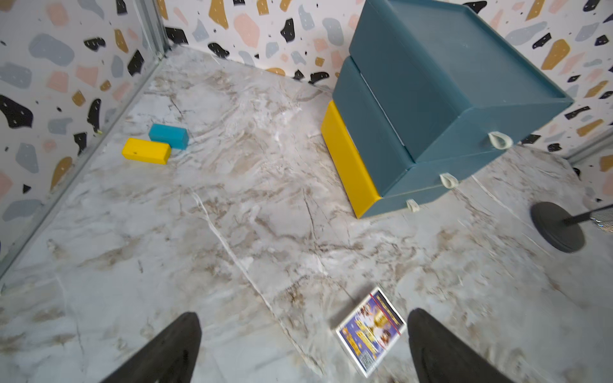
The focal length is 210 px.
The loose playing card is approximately 0.087m in width.
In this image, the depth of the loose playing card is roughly 0.281m.
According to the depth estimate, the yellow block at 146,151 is 0.330m from the camera.
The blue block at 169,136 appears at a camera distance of 0.339m.
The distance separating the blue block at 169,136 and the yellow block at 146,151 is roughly 0.039m.
